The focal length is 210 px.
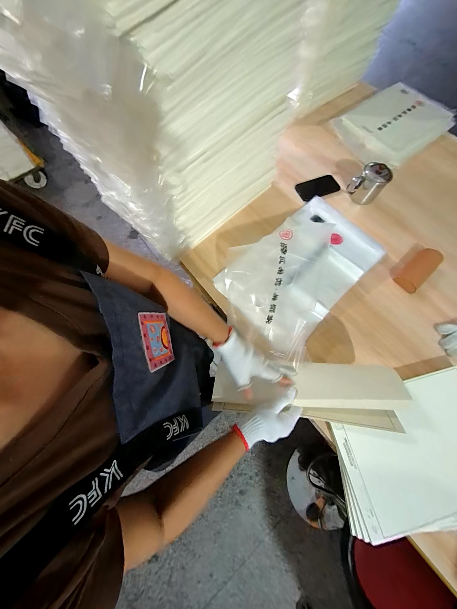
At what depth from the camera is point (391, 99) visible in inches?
32.81

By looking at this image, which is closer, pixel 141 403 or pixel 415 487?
pixel 141 403

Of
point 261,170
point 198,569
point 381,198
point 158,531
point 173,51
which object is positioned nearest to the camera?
point 173,51

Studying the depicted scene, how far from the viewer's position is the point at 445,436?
0.476 m

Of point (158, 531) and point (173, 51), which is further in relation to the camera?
point (158, 531)

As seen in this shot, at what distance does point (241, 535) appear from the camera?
104.2 centimetres

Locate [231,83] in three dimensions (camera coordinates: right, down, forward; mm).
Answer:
(5, -362, 349)

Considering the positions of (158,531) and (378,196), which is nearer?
(158,531)

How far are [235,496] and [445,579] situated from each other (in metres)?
0.912

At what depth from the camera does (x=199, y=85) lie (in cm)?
30.3

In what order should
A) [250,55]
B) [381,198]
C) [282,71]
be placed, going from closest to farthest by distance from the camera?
[250,55]
[282,71]
[381,198]

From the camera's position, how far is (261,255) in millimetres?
565

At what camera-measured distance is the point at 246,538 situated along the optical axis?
1.035 meters

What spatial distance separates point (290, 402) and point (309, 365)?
0.346 feet

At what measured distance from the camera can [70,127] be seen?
0.357 meters

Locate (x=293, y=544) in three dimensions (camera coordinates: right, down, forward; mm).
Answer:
(312, 1154, 1026)

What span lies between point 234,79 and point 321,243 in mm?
429

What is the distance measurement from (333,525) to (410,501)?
3.392 ft

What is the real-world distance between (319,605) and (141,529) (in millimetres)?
1297

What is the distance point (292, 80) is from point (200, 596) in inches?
75.13

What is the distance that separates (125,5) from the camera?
0.652 ft

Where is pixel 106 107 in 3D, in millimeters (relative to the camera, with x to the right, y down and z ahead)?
(-167, -269, 292)

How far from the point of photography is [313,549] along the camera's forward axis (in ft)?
3.296
